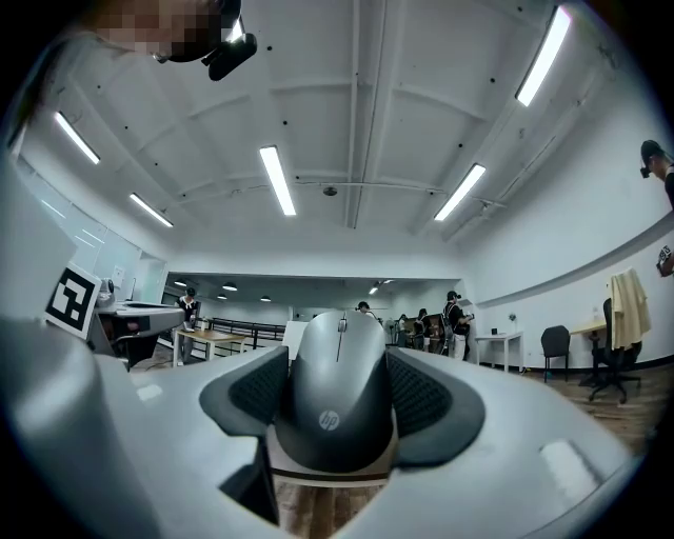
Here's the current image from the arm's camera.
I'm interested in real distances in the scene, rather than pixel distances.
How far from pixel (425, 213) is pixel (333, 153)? 2.42 metres
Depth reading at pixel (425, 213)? 3.29 metres
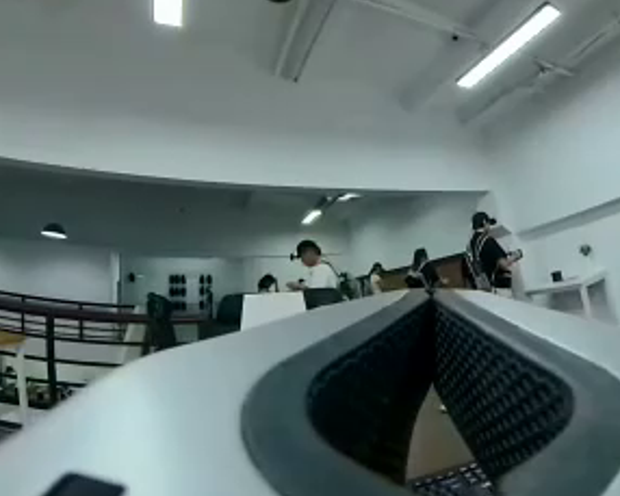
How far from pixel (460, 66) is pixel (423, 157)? 1.35 metres
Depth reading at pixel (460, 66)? 2.97 metres
